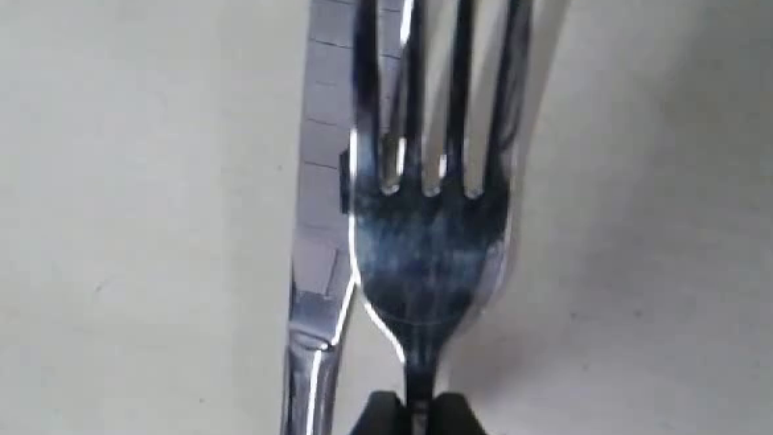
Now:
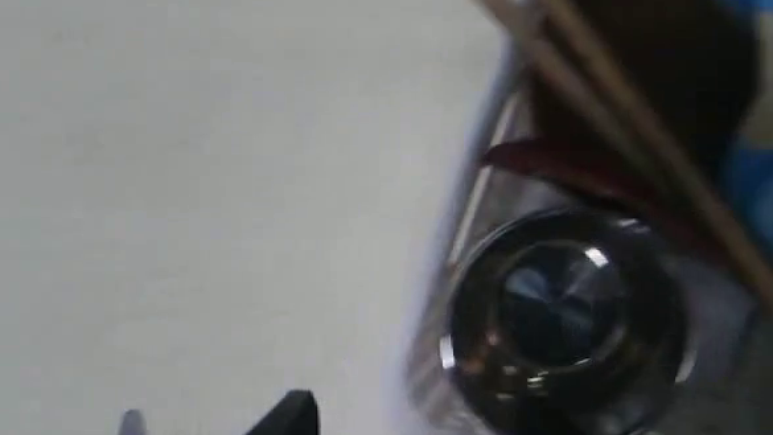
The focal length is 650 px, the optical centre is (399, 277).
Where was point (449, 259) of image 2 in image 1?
out of view
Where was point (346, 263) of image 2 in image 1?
out of view
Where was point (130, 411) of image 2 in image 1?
out of view
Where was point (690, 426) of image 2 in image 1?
out of view
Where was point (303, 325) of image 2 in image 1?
out of view
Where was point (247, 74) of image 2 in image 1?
out of view
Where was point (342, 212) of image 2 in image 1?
out of view
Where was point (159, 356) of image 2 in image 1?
out of view
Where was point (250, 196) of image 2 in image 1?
out of view
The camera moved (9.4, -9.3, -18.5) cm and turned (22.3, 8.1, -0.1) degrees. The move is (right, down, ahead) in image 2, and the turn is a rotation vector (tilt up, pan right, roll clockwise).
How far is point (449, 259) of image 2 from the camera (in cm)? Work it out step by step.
Match in image 1: out of view, so can't triangulate
Estimated depth: about 26.0 cm
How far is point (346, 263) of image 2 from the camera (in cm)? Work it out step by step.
Match in image 1: out of view, so can't triangulate
Estimated depth: about 27.0 cm
